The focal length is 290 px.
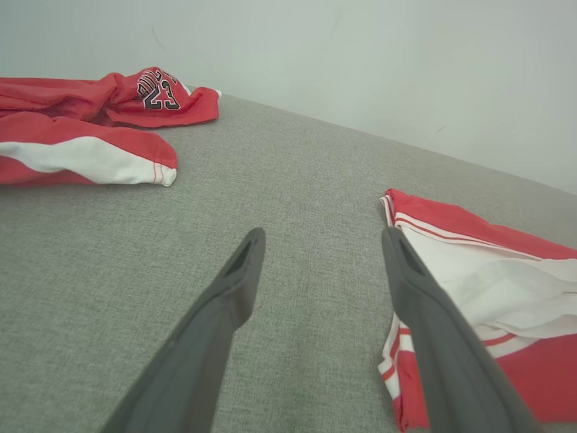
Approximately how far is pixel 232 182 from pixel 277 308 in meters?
0.123

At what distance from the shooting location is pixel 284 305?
0.180 meters

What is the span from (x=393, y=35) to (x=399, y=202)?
41.6 cm

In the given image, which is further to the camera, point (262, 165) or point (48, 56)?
point (48, 56)

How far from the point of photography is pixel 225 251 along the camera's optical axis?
201 mm

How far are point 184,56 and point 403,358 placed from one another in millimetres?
631

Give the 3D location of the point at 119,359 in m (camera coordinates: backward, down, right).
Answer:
(-0.150, 0.073, -0.085)

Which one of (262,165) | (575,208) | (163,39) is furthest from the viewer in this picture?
(163,39)

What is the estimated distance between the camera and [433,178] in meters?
0.336

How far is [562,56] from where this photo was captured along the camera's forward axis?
1.555ft

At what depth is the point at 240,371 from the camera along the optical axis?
15.2cm

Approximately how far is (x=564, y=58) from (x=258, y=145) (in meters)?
0.609

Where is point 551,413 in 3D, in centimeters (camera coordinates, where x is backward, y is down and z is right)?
(-14.5, 11.9, 15.7)

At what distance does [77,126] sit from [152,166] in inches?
2.46

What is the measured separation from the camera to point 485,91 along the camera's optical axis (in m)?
0.531

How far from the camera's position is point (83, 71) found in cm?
62.3

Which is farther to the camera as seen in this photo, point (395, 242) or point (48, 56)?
point (48, 56)

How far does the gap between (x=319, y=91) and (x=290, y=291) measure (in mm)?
497

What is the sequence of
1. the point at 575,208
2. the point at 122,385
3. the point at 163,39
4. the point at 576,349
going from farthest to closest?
1. the point at 163,39
2. the point at 575,208
3. the point at 576,349
4. the point at 122,385

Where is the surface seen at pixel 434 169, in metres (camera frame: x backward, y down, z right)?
(-0.362, -0.062, 0.191)

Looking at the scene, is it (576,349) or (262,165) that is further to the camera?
(262,165)

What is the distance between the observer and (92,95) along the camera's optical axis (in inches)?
10.53

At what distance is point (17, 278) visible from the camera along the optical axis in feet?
0.560
